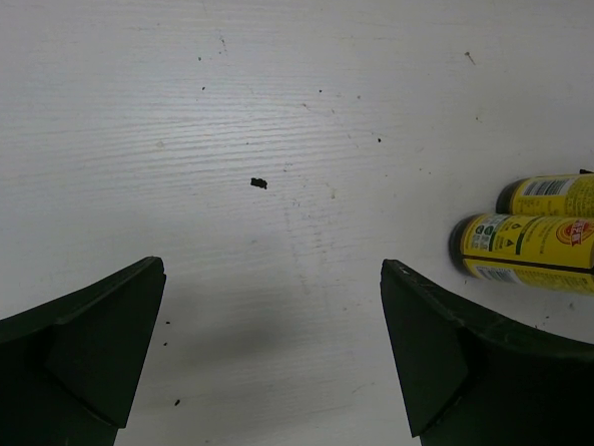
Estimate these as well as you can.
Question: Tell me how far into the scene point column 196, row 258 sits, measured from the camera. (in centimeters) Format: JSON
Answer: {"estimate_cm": 23.3}

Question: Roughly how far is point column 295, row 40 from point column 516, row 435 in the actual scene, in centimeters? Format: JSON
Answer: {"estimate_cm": 23.8}

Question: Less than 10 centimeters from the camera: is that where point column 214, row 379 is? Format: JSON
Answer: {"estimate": false}

